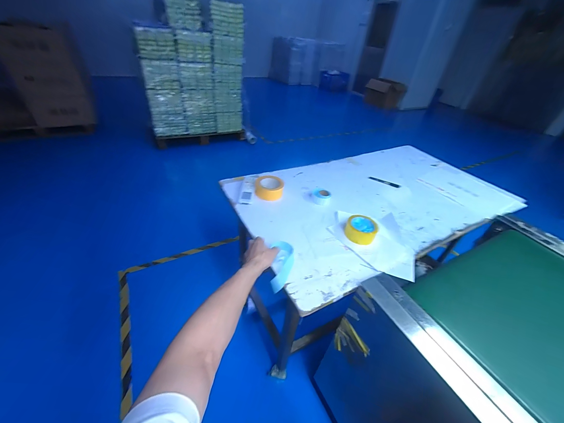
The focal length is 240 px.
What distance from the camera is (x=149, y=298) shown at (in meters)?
1.41

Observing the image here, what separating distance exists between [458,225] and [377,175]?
0.39 meters

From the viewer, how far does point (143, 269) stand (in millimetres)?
1476

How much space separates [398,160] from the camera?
4.211 feet

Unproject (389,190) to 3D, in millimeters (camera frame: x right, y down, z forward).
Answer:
(472, -92, 1039)

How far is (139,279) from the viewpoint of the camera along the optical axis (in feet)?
4.70

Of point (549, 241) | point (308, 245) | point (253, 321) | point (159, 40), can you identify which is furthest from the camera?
point (159, 40)

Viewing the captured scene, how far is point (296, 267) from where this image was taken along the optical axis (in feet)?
2.16

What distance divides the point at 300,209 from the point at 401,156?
0.81 m

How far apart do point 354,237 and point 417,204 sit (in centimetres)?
39.8

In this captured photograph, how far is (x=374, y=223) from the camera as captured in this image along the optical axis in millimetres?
774

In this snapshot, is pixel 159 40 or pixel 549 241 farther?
pixel 159 40

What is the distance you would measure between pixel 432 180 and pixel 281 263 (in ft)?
3.05

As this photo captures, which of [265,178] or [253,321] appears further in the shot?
[253,321]

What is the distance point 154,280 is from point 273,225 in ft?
3.52

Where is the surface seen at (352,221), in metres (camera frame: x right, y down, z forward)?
(0.233, 0.032, 0.778)

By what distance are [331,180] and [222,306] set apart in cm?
79.8

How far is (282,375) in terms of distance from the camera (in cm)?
108.4

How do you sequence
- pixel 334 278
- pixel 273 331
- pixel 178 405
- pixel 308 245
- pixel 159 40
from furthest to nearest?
pixel 159 40 > pixel 273 331 > pixel 308 245 > pixel 334 278 > pixel 178 405

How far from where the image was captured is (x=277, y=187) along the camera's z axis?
925mm

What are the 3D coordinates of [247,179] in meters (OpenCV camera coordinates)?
(-0.143, -0.133, 0.981)

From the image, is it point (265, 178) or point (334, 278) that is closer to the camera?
point (334, 278)

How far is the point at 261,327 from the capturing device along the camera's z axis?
1300 mm
